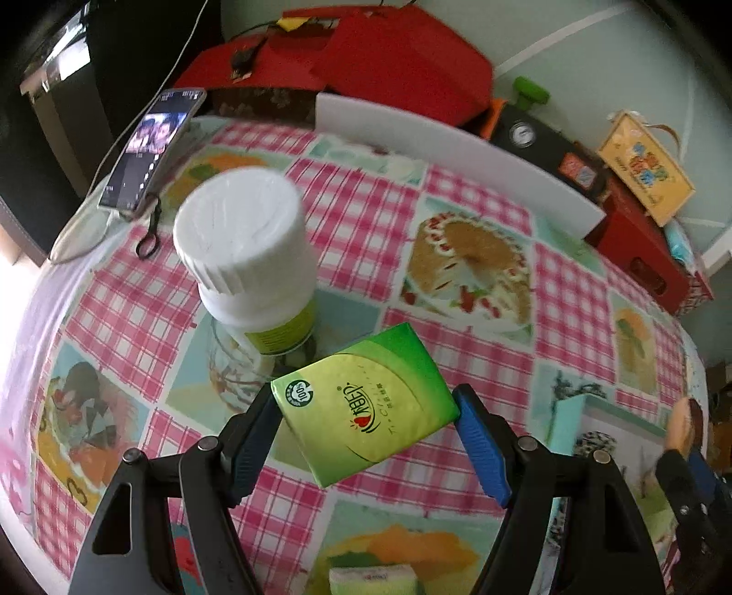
> Estimate, in the real 3D scene, the distance from point (497,442) to point (392,116). (in inches) Number only.
13
> Can you tell if point (311,312) is closer to the camera than point (593,302)? Write 1 for yes and 0 for no.
1
> What distance is point (545,335) from the camera at? (in inches) Number only.
8
> Quick one: depth of point (497,442)? (in inches) Number only.
3
> Less than 17 inches between the lens and point (499,348)? Write 1 for yes and 0 for no.
1
> Please report the distance between the lens and point (551,435). (in inches) Number only.
6
